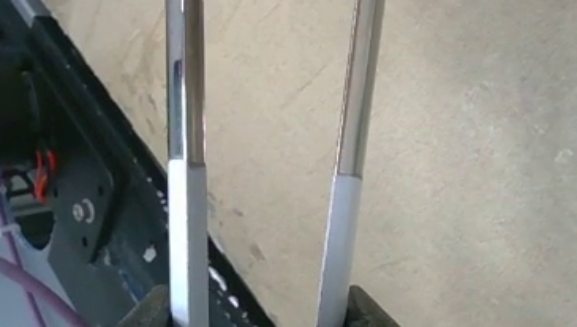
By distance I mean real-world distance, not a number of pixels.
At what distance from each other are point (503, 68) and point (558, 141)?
0.085 feet

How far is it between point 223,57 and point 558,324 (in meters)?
0.17

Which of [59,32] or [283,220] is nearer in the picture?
[283,220]

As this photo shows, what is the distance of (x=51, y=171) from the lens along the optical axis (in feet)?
1.29

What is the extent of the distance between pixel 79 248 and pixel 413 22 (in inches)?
9.69

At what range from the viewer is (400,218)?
0.753 feet

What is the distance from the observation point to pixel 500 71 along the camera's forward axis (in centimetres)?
19.7

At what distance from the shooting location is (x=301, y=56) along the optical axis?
0.25 meters

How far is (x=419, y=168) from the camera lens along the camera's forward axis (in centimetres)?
22.1

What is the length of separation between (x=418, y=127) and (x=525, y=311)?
6.5 cm

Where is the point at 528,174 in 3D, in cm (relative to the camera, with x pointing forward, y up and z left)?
(19.4, -0.3, -6.7)

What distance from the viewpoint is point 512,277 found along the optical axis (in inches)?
7.91

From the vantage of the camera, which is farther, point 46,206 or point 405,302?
point 46,206

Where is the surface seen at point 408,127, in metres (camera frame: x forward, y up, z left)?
(0.223, 0.011, -0.038)

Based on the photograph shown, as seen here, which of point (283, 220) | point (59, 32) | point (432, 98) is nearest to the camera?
point (432, 98)

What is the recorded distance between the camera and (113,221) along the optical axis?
363 millimetres

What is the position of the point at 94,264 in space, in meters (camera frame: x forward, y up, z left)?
(0.382, -0.058, 0.111)

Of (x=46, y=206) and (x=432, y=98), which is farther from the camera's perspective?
(x=46, y=206)

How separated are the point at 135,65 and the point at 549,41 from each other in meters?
0.21

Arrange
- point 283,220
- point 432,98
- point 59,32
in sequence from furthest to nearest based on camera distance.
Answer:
point 59,32 > point 283,220 > point 432,98

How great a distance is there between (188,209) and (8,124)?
0.29 meters

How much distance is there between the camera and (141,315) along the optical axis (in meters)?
0.12

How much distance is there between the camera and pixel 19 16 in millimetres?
418
